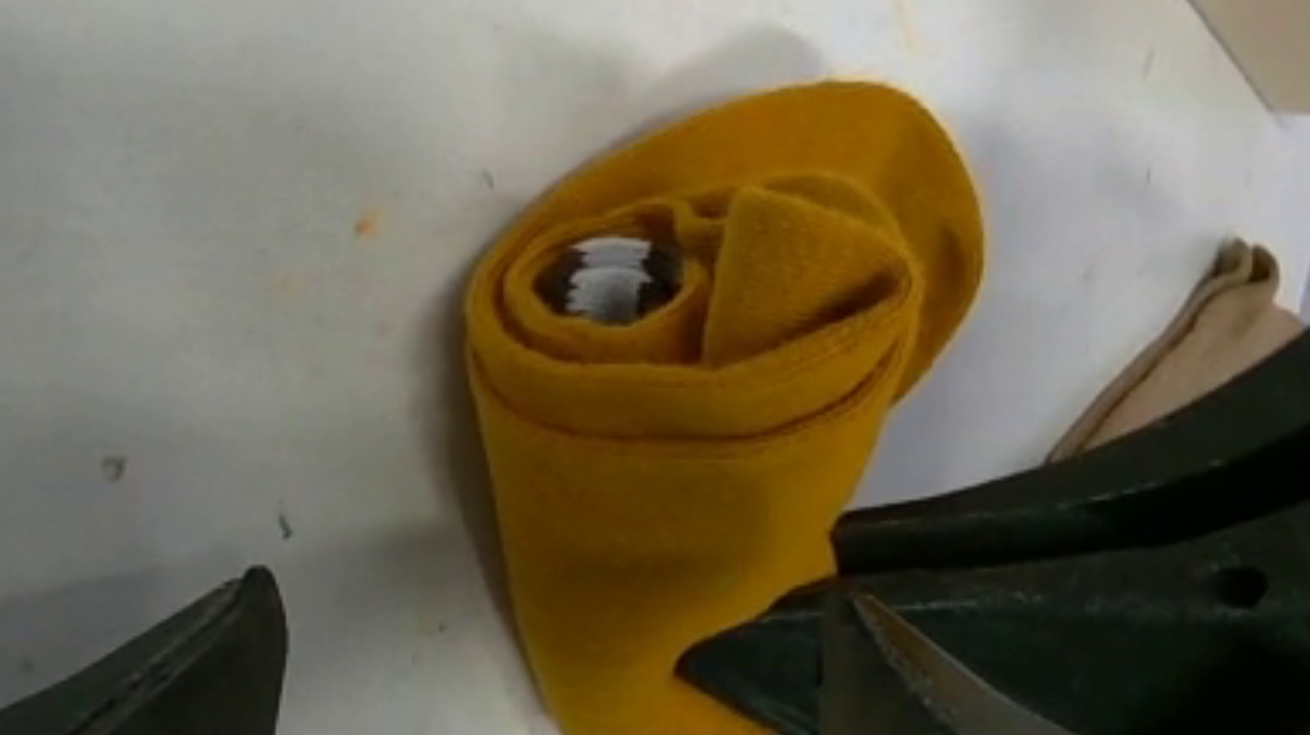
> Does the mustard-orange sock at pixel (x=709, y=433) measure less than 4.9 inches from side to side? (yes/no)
Yes.
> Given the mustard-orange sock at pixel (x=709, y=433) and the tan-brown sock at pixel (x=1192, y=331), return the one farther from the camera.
The tan-brown sock.
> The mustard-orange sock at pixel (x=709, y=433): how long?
About 4.0 inches.
